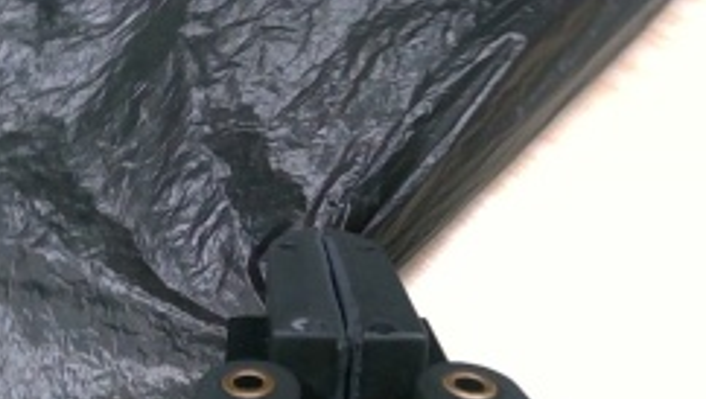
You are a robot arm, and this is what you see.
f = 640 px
The distance from the camera to pixel [681, 350] comes out to 0.13 meters.
The estimated distance from pixel [520, 330] to pixel [681, 350] is 0.03 meters.
Pixel [701, 158] sits 0.16 meters from the camera.
Looking through the camera, pixel [520, 330] is about 0.13 meters away.
The camera is separated from pixel [520, 275] by 0.14 meters.
